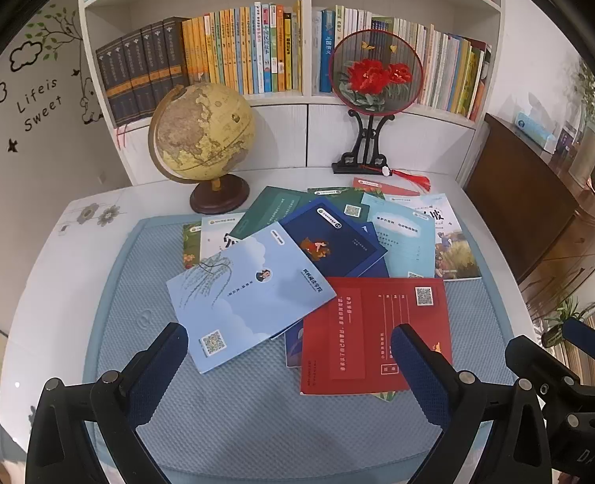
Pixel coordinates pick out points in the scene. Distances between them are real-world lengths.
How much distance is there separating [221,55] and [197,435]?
687 millimetres

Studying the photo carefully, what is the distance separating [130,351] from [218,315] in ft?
0.536

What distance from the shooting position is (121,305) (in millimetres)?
332

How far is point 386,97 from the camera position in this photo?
439mm

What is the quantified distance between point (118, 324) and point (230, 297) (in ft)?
0.694

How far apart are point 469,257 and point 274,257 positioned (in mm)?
378

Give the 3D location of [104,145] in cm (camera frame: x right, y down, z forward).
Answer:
(-162.5, -85.4, 146.6)

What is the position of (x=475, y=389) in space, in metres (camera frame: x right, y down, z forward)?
(0.060, 0.048, 0.054)

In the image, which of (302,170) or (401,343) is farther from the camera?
(302,170)

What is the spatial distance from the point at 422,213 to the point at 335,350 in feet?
1.125

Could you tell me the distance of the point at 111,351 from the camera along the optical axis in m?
0.275

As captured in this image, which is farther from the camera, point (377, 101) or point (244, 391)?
point (377, 101)

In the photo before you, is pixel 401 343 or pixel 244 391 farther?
pixel 244 391

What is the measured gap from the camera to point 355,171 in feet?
1.922

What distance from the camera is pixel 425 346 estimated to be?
0.083m

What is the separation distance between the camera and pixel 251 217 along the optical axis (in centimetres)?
45.2

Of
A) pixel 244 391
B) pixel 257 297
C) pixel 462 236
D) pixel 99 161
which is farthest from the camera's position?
pixel 99 161

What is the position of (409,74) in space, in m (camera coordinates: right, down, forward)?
(0.240, -0.355, 0.387)

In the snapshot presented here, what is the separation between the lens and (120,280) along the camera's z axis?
0.364m

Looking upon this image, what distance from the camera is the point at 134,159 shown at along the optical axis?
51.5cm

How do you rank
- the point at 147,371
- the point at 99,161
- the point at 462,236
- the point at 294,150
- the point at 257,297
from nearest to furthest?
the point at 147,371
the point at 257,297
the point at 462,236
the point at 294,150
the point at 99,161

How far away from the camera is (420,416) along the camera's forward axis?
234mm

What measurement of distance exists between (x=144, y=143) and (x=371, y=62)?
0.556 metres
